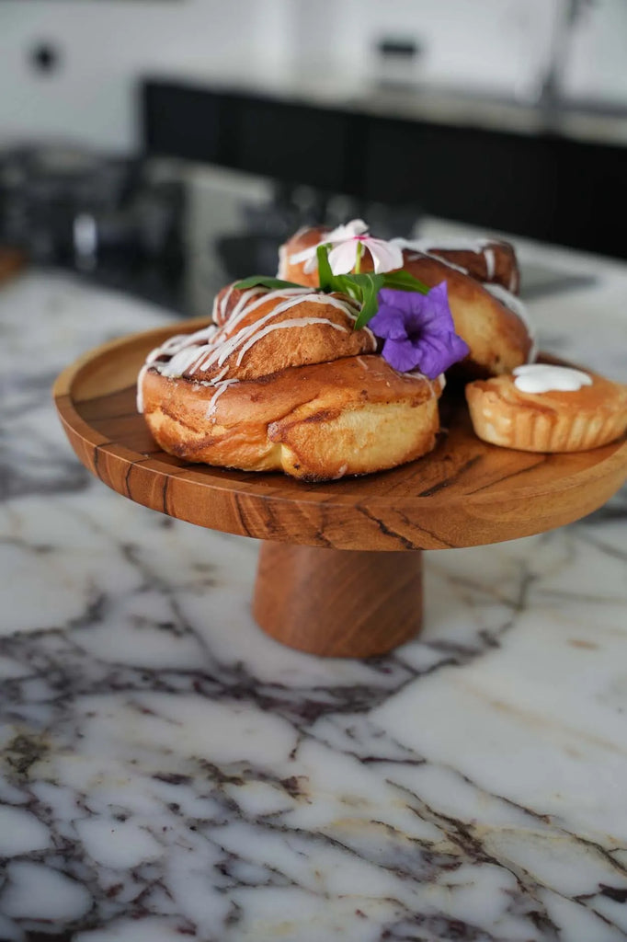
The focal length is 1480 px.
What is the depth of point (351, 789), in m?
0.57
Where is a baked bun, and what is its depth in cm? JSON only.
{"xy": [285, 392], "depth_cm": 57.7}
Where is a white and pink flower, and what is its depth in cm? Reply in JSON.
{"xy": [352, 250], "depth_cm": 61.3}
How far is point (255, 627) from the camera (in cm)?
66.8
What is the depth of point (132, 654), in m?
0.64
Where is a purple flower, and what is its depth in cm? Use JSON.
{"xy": [418, 330], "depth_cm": 62.3}
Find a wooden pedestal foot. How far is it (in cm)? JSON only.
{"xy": [339, 599], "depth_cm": 64.7}
